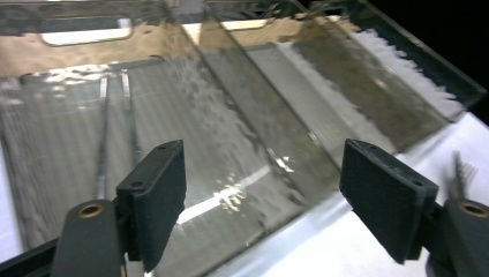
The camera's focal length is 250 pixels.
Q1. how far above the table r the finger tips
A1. The tips are 137 millimeters up.

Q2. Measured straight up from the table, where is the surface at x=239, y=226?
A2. Its height is 0 millimeters.

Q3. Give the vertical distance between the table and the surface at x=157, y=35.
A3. Its height is 37 millimeters.

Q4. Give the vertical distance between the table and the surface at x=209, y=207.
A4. Its height is 0 millimeters.

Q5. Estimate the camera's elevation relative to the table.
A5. It's 226 millimeters up.

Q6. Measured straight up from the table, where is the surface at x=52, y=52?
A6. It's 24 millimeters up.

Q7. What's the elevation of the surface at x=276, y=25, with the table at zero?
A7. It's 37 millimeters up.

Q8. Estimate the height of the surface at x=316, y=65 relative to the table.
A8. Its height is 29 millimeters.

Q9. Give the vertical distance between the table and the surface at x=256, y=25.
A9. Its height is 36 millimeters.

